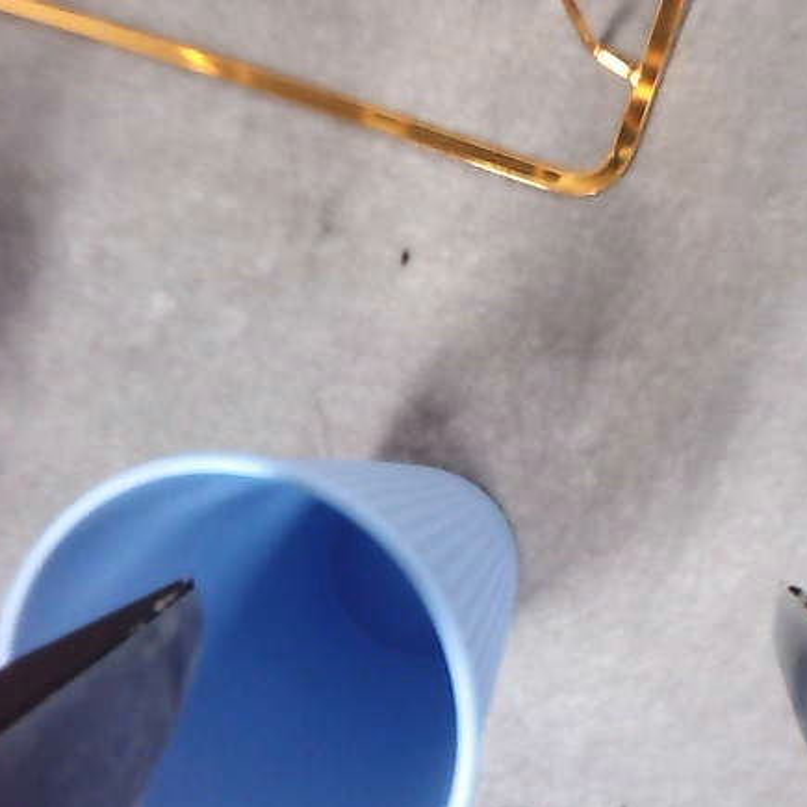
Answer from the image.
Q1. Where does the blue cup at <355, 579> sit laterally compared with the fingertips?
A: left: 42 millimeters
B: right: 42 millimeters
A1. A

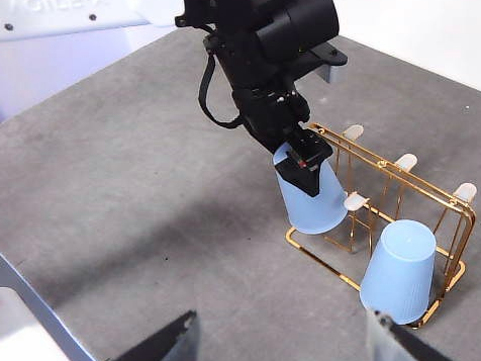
Q2. Where does the blue cup at <396, 283> sit laterally compared with the fingertips?
A: left: 113 millimeters
B: right: 113 millimeters
A2. B

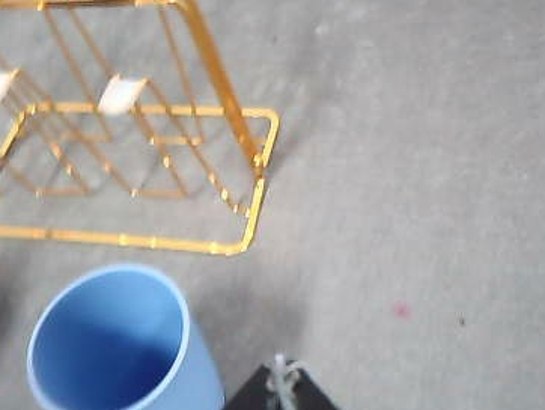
Q3. Where does the blue cup at <118, 356> sit laterally compared with the fingertips?
A: right: 96 millimeters
B: left: 96 millimeters
A3. B

